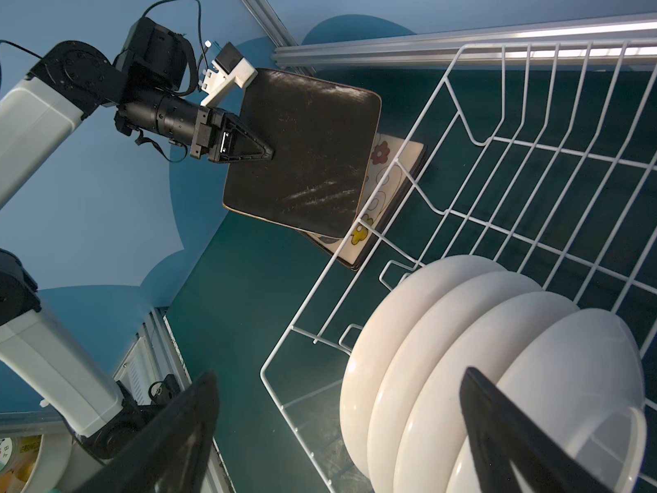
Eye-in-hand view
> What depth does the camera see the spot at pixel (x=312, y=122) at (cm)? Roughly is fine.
38 centimetres.
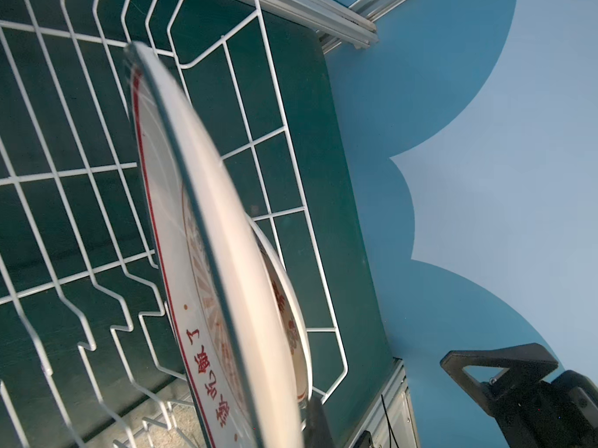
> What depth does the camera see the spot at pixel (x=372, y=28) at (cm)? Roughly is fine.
53 centimetres.
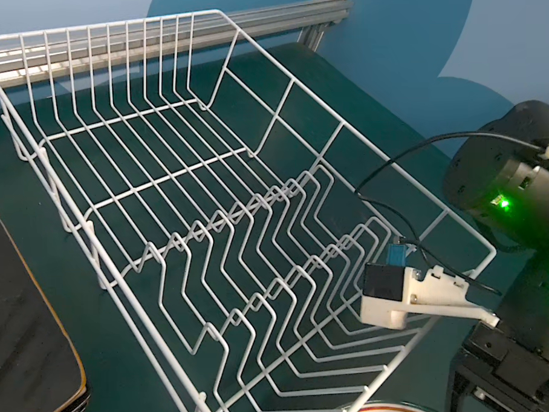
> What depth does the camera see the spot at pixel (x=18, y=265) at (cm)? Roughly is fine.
30 centimetres.
